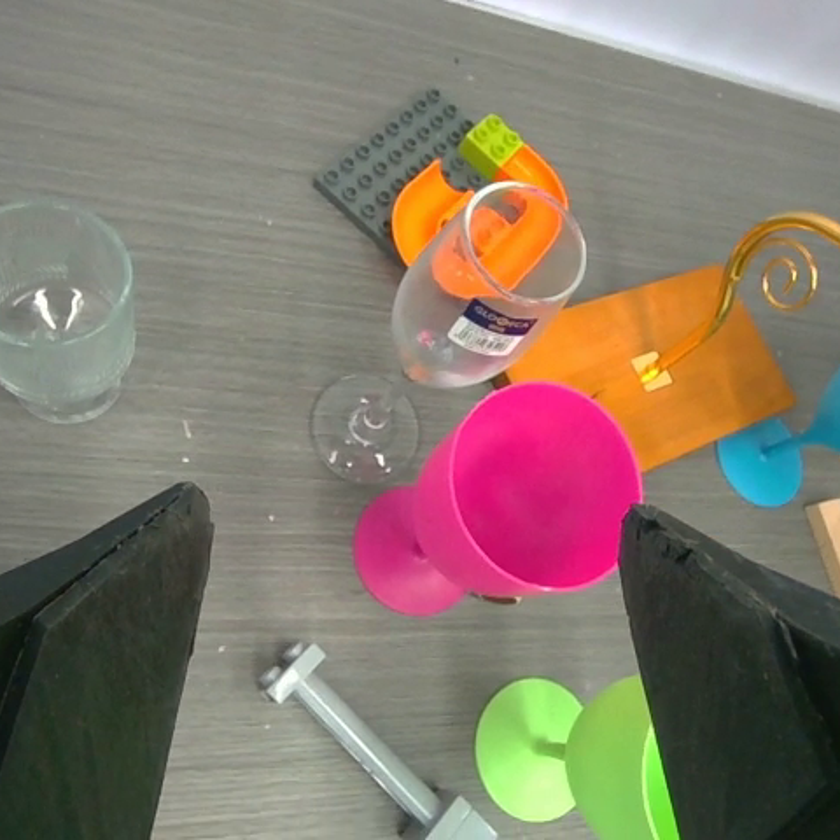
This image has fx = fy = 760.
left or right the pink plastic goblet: Right
